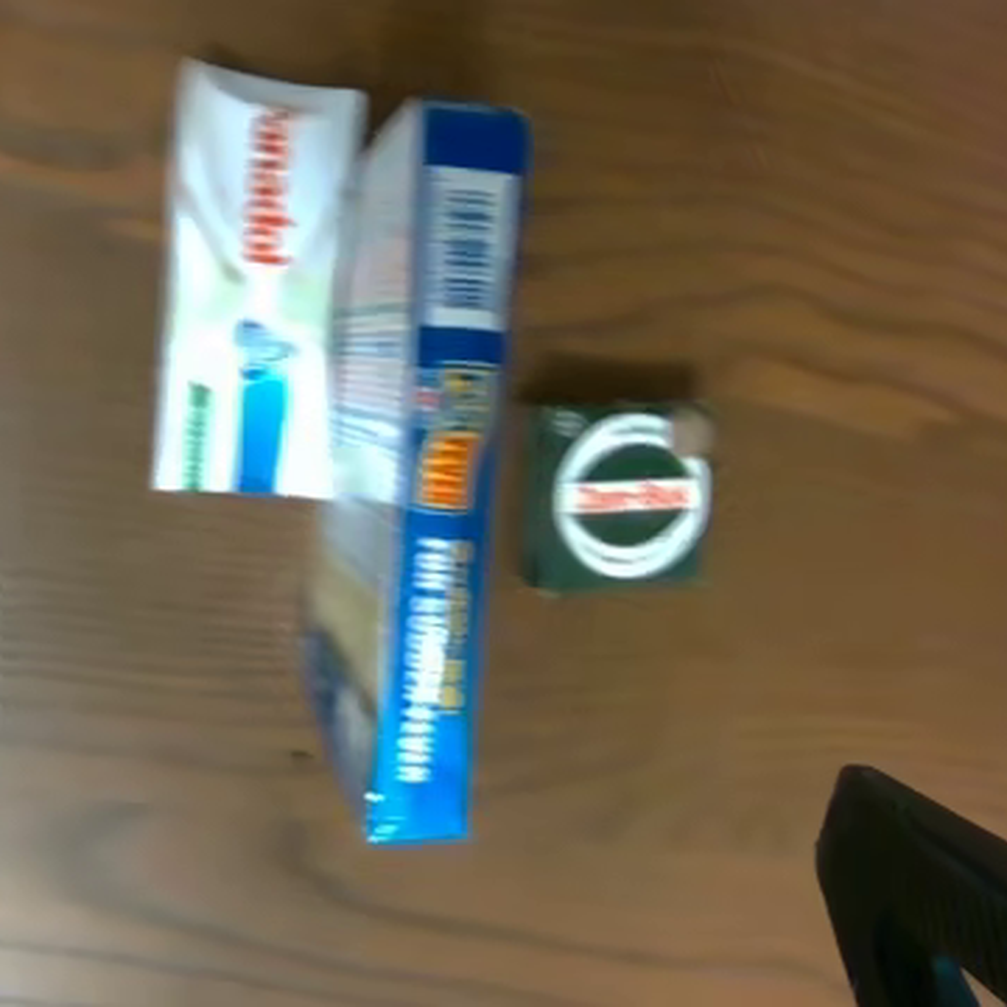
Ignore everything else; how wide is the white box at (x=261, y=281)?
I'd say 4.7 cm.
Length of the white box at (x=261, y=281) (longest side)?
I'd guess 11.7 cm.
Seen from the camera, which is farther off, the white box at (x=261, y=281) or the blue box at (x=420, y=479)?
The white box is more distant.
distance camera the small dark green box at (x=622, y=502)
The small dark green box at (x=622, y=502) sits about 30.5 cm away.
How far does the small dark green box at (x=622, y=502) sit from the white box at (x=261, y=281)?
My estimate is 14.0 cm.
